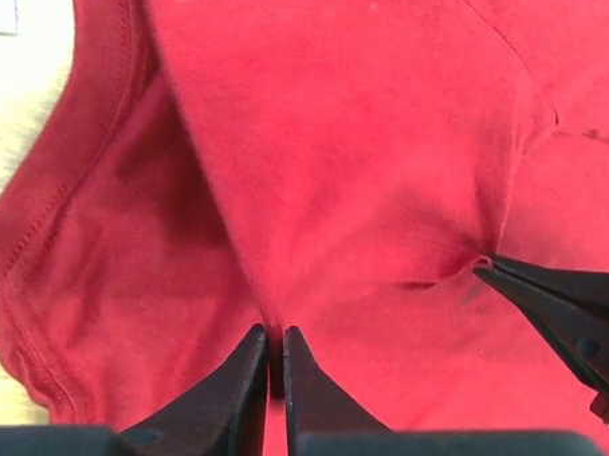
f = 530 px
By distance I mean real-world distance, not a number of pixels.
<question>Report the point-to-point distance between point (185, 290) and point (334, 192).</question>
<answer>Roughly 7.6 centimetres.</answer>
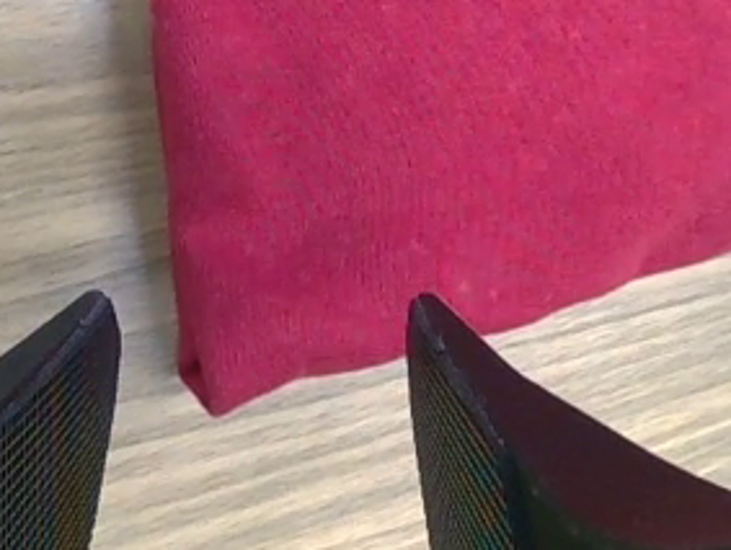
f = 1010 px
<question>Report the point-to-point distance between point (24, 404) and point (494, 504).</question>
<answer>Roughly 4.7 centimetres.</answer>
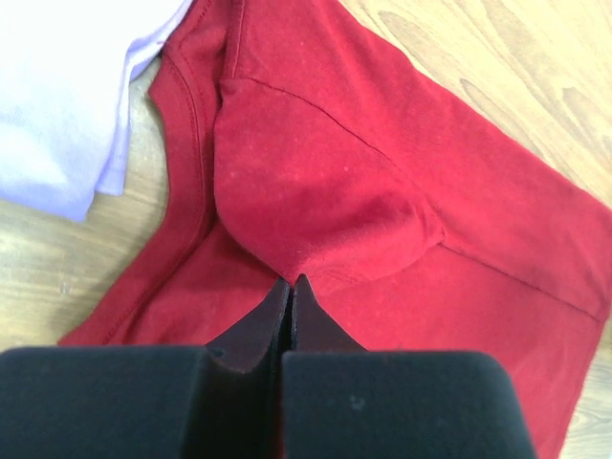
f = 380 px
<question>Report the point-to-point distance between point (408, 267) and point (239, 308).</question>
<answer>Roughly 15.2 centimetres.</answer>
